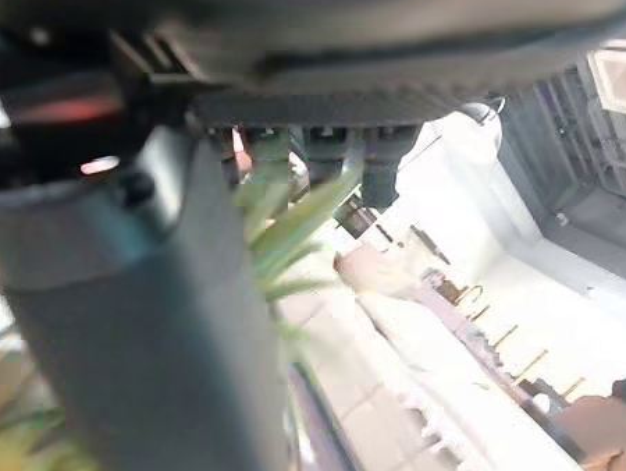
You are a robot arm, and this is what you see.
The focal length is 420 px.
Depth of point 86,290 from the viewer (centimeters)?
6.4 cm

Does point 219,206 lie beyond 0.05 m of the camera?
yes

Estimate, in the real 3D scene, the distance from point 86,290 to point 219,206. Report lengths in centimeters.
2.6 cm

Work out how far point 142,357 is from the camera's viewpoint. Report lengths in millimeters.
75 mm

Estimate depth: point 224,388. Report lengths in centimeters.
8.5 cm

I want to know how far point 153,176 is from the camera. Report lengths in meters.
0.061 m

